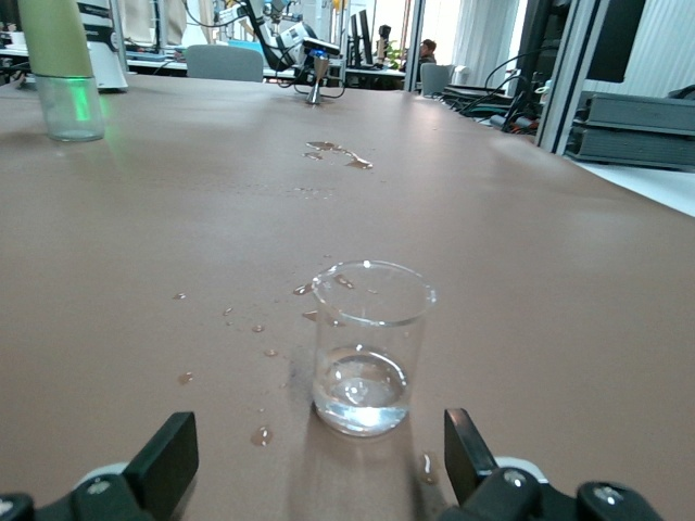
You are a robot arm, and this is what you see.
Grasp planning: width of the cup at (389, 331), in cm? approx. 5.3 cm
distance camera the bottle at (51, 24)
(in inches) approx. 20.7 in
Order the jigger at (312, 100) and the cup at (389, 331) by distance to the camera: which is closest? the cup
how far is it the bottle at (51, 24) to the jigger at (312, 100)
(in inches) approx. 28.2 in
